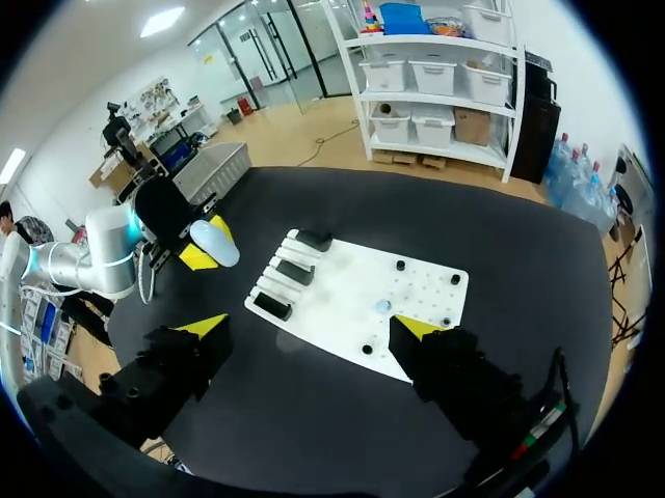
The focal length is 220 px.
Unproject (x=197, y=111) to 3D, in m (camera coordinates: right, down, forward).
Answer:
(-2.425, -2.623, 3.341)

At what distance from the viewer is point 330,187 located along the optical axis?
1.439ft

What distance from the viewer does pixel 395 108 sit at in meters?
1.324

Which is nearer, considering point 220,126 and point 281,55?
point 281,55

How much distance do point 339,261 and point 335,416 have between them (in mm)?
217

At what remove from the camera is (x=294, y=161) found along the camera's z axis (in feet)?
6.656

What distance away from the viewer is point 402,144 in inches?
57.12

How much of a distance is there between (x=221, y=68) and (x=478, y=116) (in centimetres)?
447.1

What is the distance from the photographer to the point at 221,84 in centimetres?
335.6

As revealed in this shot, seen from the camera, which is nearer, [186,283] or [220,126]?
[186,283]

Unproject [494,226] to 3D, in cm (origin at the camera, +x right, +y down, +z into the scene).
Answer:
(28.7, -2.5, 27.6)

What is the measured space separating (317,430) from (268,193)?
46.6cm

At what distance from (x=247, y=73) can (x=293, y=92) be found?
126.1cm

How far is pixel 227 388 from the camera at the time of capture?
0.251 metres

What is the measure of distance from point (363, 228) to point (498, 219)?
24.4cm

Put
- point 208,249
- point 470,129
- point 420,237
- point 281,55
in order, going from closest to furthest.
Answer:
point 208,249
point 420,237
point 470,129
point 281,55

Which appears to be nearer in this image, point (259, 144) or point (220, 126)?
point (259, 144)

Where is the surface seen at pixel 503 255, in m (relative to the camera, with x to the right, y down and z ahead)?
(0.279, 0.021, 0.245)

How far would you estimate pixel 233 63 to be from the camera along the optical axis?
2.913m

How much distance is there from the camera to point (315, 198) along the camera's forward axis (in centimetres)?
43.0

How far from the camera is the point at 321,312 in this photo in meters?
0.283

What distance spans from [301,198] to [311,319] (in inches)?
9.93

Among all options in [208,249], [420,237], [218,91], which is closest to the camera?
[208,249]
